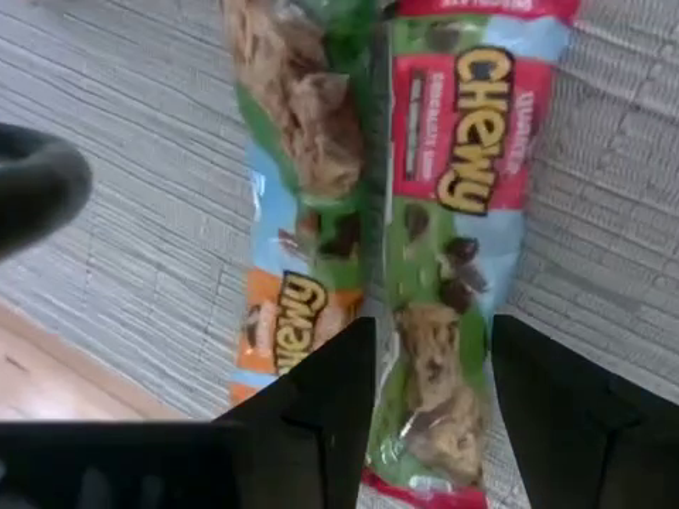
Input: Starting above the orange-labelled bar at pixel <290, 212>, does the gripper need to move right in the image to reach the red-labelled bar at pixel <433, 352>?
Output: yes
Input: With y measured upward from the image's bottom edge, which of the orange-labelled bar at pixel <290, 212> or the red-labelled bar at pixel <433, 352> comes first when sorting by y descending?
Output: the orange-labelled bar
